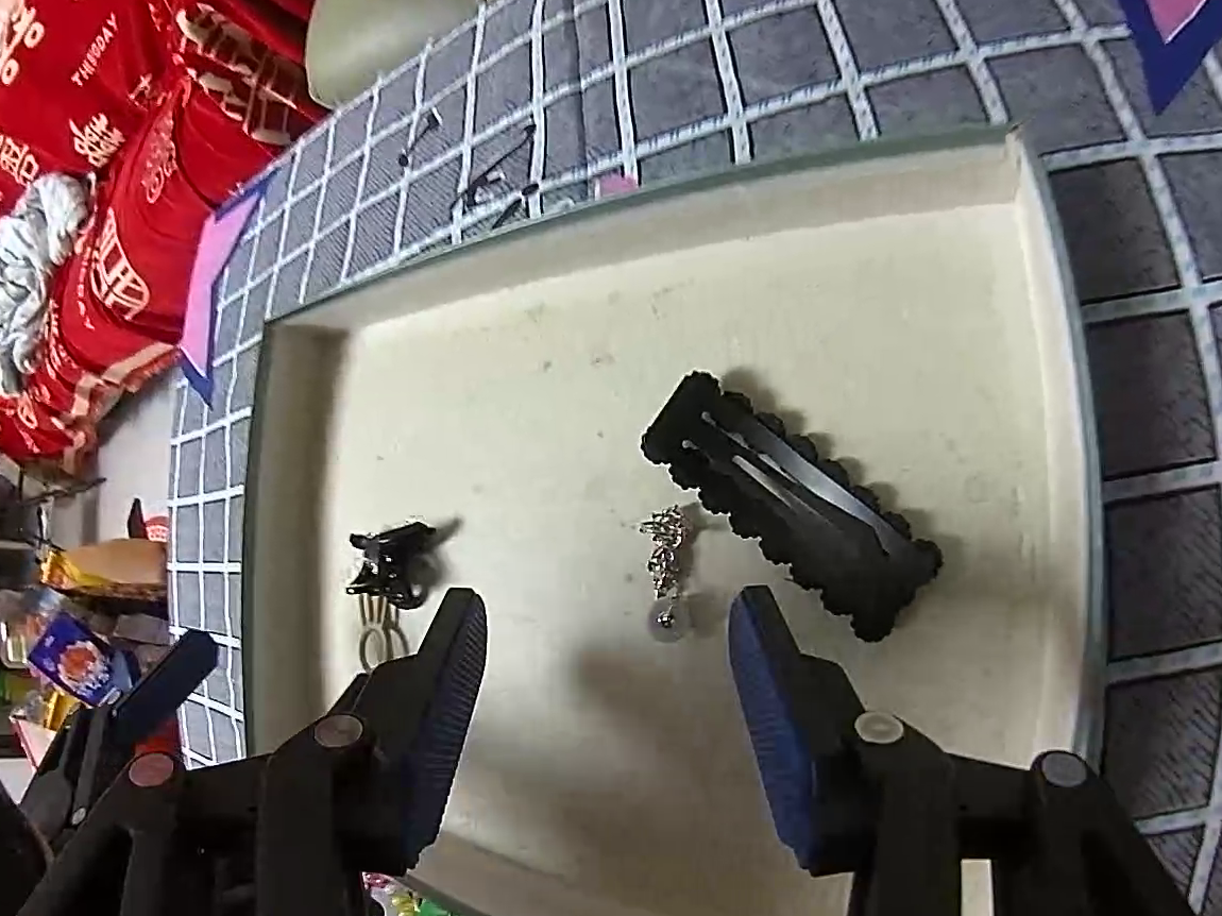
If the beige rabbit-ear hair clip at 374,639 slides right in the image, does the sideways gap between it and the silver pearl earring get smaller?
yes
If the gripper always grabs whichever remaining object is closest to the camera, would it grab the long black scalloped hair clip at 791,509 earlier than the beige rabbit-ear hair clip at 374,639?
yes
